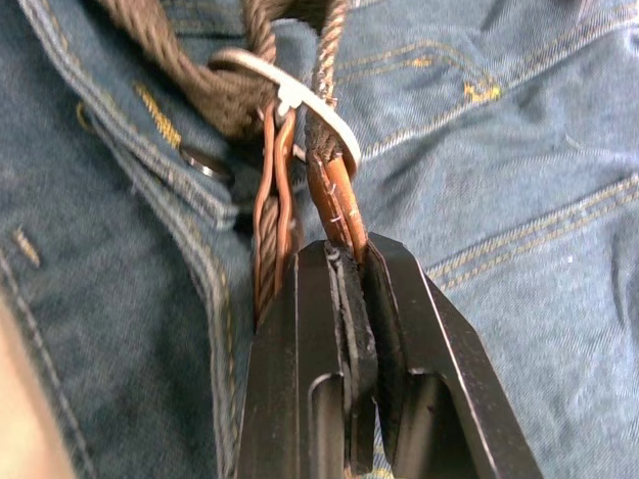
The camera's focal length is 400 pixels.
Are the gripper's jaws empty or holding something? They are closed around a brown strap.
What's the camera's distance to the surface at <344, 398> (millimetres)? Digits only. 59
For this photo, is the surface at <253, 273> or the surface at <227, 12> closer to the camera? surface at <253, 273>
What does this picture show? A close-up of a dark gripper pinching a brown, partly braided strap that lies over blue denim with visible stitching.
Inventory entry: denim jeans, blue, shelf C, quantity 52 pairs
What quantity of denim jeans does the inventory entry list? 52 pairs
I need to know which is nearer the camera, the surface at <119, 103> or the surface at <302, 271>. surface at <302, 271>
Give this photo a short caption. Gripper tugging a brown strap on denim
